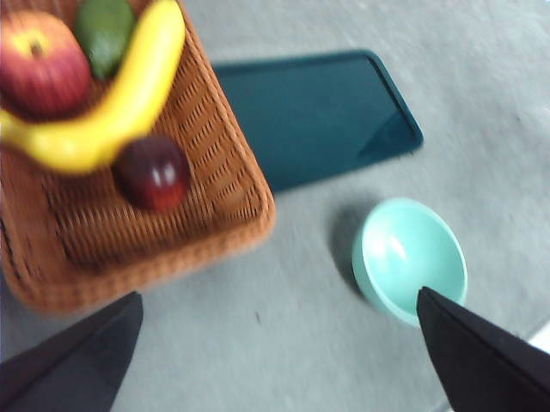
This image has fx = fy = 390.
[request] Would turning the camera to the left make the banana drift toward the edge of the frame? Return JSON.
[reply] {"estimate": "no"}
[request] If the hand sits mid-frame, which side of it, left or right, has more room to spare because of the banana? Return JSON.
[reply] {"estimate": "right"}
[request] Ranking the objects by how close they appear to the image's bottom edge, closest first, does the banana rank above the plum? Return JSON.
[reply] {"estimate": "no"}
[request] With the gripper at the image centre, which of its sides is less likely to bump the plum, left or right? Return JSON.
[reply] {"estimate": "right"}
